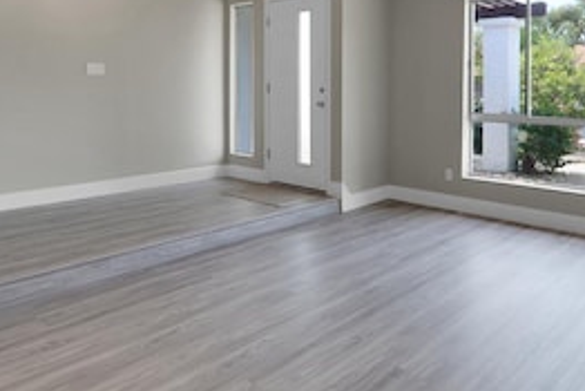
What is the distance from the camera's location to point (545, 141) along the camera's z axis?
15.0ft

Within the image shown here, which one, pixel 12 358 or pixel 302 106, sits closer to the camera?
pixel 12 358

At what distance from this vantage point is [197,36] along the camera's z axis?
6077mm

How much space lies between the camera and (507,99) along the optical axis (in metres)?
4.73

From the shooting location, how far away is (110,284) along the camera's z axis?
3718 millimetres

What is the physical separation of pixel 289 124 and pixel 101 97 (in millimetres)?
1891

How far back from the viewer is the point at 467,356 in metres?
2.56

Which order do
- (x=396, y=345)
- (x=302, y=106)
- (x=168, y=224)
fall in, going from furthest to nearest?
(x=302, y=106) > (x=168, y=224) > (x=396, y=345)

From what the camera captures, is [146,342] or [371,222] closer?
[146,342]

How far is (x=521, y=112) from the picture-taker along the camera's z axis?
4624mm

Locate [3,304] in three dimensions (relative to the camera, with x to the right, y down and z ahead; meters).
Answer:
(-1.55, 0.54, 3.40)

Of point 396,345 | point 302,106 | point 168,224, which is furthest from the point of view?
point 302,106

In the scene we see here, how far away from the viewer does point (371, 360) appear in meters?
2.59

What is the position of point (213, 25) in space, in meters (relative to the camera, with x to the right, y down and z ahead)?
(-0.91, -2.08, 6.21)

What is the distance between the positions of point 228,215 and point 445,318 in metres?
2.27

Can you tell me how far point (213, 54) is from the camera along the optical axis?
628cm

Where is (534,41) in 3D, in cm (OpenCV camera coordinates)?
(225, -142, 437)

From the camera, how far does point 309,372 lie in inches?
100.0

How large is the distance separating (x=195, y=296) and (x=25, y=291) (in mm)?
938

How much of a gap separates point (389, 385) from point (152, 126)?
4326 millimetres

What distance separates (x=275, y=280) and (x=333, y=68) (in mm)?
2376

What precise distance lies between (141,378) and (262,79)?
4007mm
